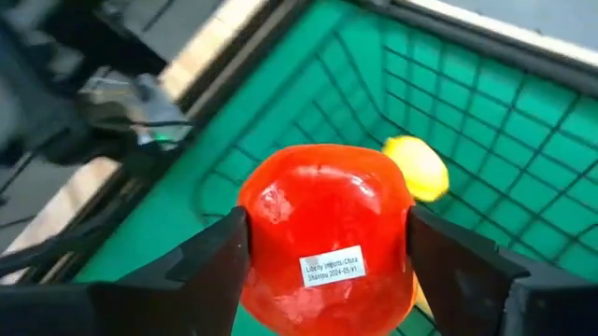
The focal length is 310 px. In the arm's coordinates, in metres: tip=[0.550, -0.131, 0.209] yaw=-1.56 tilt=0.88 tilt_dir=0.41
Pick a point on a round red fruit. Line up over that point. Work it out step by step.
Round red fruit: at (321, 237)
Where the gripper would land: (331, 220)
Offset right in the picture ≈ 0.001 m
Offset up in the picture ≈ -0.008 m
Picture right, in the arm's axes = (cos(yaw), sin(yaw)) = (cos(-1.56), sin(-1.56)) = (0.011, -1.000)
Picture up, in the arm's axes = (-sin(yaw), cos(yaw)) = (1.000, 0.011)
Move = offset right · picture right + offset up · picture up = 0.001 · (0.011, -1.000) + (-0.008) · (1.000, 0.011) = (-0.008, -0.001) m
New position = tip + move = (0.550, -0.131) + (-0.008, -0.001) = (0.542, -0.132) m
Length of the move = √((-0.008)² + (-0.001)²) = 0.008 m
Lined up before the move (within 0.02 m)? 0.008 < 0.02, so yes
